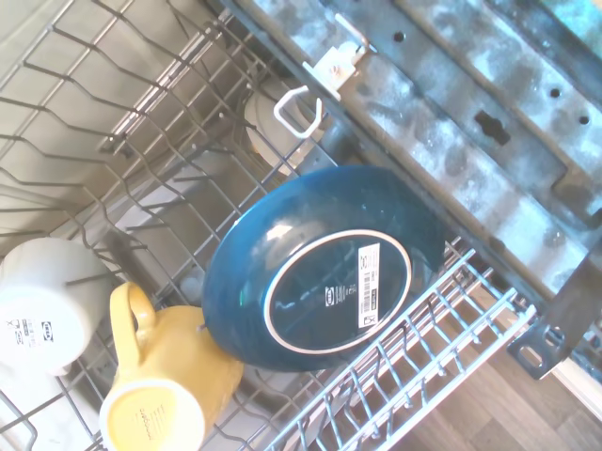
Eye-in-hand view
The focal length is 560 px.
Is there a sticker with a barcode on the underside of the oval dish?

Yes, there is.

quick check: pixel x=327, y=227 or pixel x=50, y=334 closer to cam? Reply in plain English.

From the camera's viewpoint, the closer of pixel x=327, y=227 and pixel x=50, y=334 is pixel x=327, y=227.

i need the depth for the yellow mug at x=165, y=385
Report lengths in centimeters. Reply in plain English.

From the lens, the yellow mug at x=165, y=385 is about 41.9cm away.

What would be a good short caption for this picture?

Dishes in a dishwasher rack

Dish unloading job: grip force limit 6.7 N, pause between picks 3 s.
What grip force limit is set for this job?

6.7 N

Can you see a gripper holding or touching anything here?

No gripper fingers are clearly visible, so I can't see it holding or touching anything.

